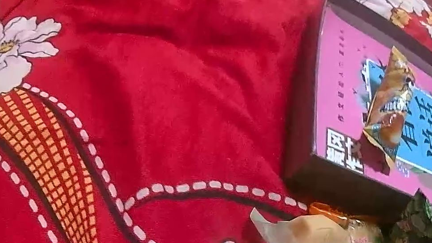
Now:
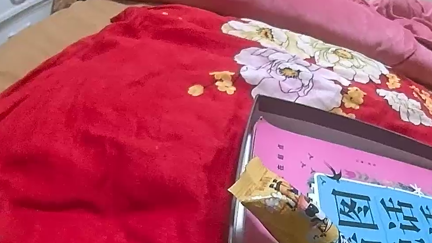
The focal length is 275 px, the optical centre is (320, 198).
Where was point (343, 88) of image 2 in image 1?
[393, 8]
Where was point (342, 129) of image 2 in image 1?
[392, 36]
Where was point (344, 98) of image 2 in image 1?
[392, 16]
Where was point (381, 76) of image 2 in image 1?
[423, 11]
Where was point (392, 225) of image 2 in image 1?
[422, 117]
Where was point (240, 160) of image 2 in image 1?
[319, 25]
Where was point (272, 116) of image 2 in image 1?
[337, 8]
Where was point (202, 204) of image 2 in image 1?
[280, 50]
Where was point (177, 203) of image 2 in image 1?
[258, 44]
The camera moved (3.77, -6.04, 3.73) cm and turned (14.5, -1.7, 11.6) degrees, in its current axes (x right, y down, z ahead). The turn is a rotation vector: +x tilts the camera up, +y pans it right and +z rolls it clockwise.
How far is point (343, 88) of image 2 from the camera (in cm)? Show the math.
Same point in image 1: (393, 8)
Lens distortion: too large to triangulate
Depth: about 33.9 cm
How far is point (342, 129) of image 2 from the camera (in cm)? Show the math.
Same point in image 1: (392, 36)
Lens distortion: too large to triangulate
Depth: about 28.1 cm
